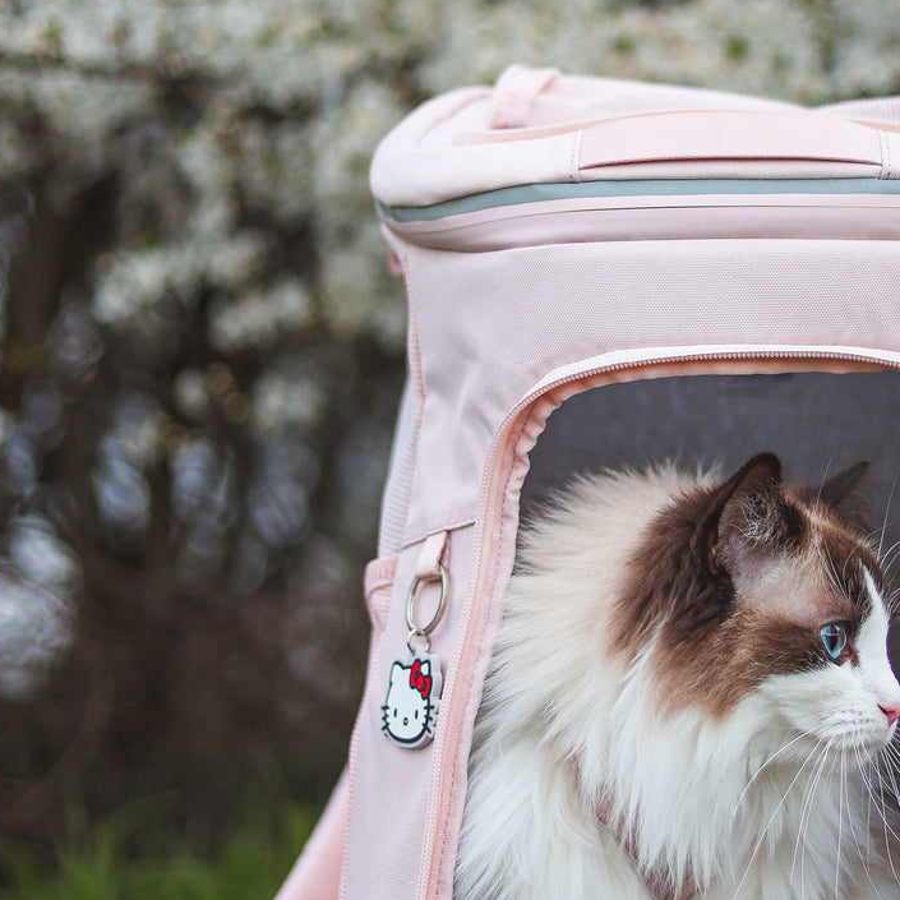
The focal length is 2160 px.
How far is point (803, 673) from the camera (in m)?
0.882
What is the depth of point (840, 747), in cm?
88.1
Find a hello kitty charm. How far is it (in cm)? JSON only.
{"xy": [420, 664], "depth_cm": 87.4}
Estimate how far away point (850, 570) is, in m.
0.896
